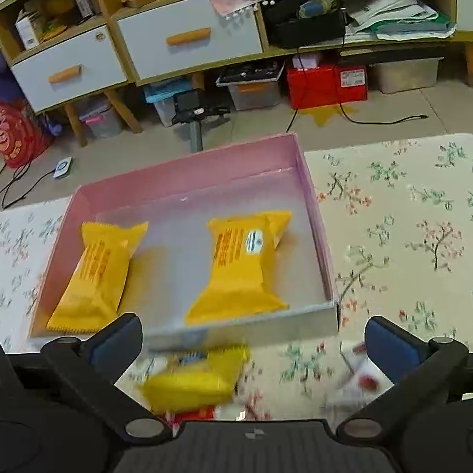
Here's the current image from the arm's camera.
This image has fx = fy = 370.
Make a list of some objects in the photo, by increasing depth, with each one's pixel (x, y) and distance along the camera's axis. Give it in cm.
1. yellow snack bag: [191, 382], 18.7 cm
2. yellow snack bag: [241, 277], 25.6 cm
3. yellow snack bag: [90, 301], 28.1 cm
4. pink storage box: [170, 269], 33.5 cm
5. clear plastic storage bin: [390, 77], 97.1 cm
6. red box: [327, 84], 97.6 cm
7. clear plastic storage bin: [161, 94], 102.7 cm
8. clear plastic storage bin: [245, 96], 105.2 cm
9. clear plastic storage bin: [102, 121], 111.4 cm

